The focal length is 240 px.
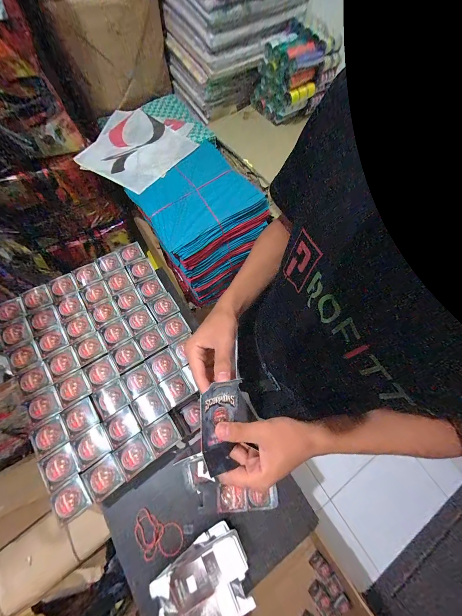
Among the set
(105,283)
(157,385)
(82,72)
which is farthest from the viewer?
(82,72)

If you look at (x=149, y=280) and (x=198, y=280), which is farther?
(x=198, y=280)

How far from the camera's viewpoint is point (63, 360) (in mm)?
515

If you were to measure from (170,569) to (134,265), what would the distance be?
650mm

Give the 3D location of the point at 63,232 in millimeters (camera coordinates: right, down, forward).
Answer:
(-800, -360, 1139)

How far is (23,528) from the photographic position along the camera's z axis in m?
0.781

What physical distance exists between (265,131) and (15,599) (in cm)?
189.3

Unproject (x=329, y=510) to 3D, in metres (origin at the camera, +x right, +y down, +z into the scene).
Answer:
(0.492, 1.015, 1.193)

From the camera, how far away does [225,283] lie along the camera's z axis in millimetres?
1066

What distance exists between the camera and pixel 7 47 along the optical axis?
62.1cm

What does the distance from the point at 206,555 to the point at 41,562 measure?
732 mm

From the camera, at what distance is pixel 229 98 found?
939 mm

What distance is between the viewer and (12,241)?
3.517ft

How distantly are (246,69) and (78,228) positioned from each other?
0.977 metres

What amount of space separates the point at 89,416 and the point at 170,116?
110.6 centimetres

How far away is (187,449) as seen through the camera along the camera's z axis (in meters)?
0.573

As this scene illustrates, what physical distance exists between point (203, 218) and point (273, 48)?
0.642 metres

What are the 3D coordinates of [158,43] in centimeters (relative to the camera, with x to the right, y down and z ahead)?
(-28.3, -103.5, 93.3)

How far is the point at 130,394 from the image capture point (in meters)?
0.496

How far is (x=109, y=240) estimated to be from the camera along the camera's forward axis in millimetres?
1283

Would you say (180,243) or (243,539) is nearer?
(243,539)

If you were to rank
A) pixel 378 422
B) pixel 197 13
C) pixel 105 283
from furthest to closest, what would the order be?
pixel 197 13 → pixel 105 283 → pixel 378 422

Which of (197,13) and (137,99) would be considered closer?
(197,13)
